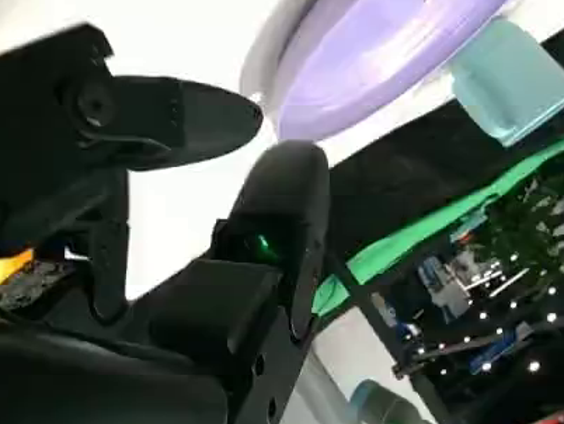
what is distance of the plate @ (415, 2) to the camera
Roughly is fine. Answer: 366 millimetres
what is distance of the spot at (243, 93) to the camera
Roughly is fine. Answer: 321 millimetres
what is distance of the mug @ (514, 77) to the camera
Roughly is fine. Answer: 506 millimetres
what is distance of the spot at (344, 358) to the camera
Roughly is fine. Answer: 2020 millimetres
what is distance of the spot at (543, 308) to the camera
Roughly is fine. Answer: 4698 millimetres
what is distance of the spot at (483, 32) to the camera
Roughly is fine. Answer: 516 millimetres
